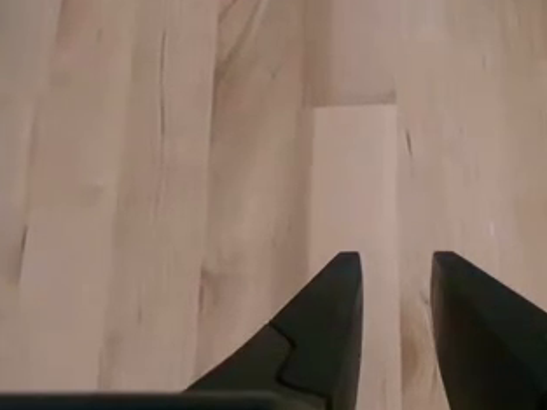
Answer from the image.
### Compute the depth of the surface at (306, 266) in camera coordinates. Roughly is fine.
I'd say 26 centimeters.

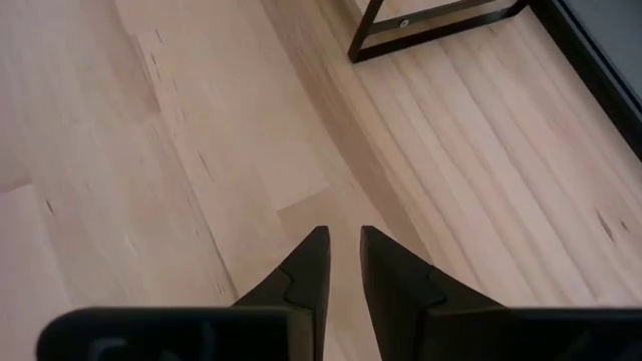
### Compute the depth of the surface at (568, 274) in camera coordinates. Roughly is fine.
I'd say 27 centimeters.

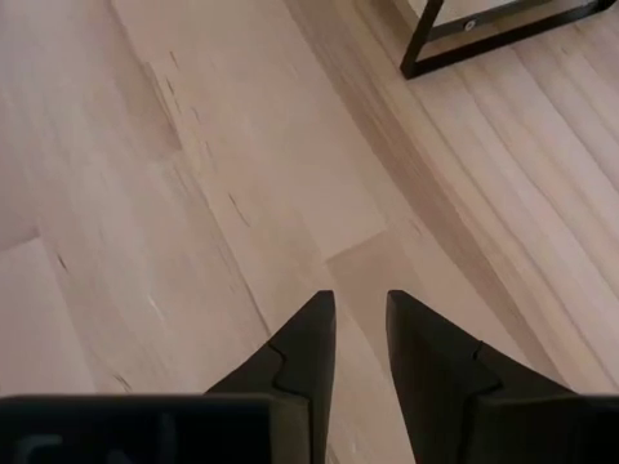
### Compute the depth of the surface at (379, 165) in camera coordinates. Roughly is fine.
I'd say 27 centimeters.

